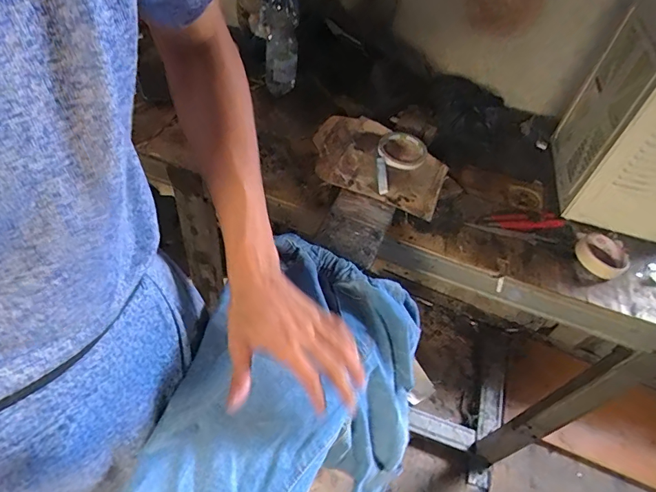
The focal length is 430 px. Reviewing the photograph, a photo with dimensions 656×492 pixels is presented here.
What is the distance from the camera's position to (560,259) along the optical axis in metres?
0.699

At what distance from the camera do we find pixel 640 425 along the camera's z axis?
1366 mm

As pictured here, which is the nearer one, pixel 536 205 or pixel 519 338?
pixel 536 205

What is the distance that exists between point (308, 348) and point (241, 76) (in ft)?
0.947

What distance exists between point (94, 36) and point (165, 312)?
10.86 inches

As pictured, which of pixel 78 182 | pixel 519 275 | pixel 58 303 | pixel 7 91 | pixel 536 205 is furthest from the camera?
pixel 536 205

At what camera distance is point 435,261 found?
718 mm

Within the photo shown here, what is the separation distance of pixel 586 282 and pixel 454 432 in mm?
767

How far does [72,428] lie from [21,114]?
25.2 centimetres

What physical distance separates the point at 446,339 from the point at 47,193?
4.473 ft

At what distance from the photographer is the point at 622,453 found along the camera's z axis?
1339 millimetres

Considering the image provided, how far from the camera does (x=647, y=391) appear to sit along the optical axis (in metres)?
1.370

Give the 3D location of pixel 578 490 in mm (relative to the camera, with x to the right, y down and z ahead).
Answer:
(739, 721, 1262)

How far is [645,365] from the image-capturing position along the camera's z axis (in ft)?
2.430

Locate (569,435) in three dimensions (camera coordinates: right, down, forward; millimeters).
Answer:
(742, 581, 1314)

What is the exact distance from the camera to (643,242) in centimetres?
74.1

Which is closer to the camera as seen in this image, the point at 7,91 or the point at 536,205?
the point at 7,91

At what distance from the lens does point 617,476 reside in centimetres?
129.4

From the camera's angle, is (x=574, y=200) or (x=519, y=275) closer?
(x=519, y=275)

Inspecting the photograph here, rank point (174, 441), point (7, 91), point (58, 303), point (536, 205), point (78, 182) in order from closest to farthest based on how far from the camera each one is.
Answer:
point (7, 91) < point (78, 182) < point (58, 303) < point (174, 441) < point (536, 205)

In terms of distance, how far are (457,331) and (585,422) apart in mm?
474

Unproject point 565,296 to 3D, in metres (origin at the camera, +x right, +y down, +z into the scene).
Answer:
(0.372, 0.079, 0.671)

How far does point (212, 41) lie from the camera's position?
40.9 centimetres
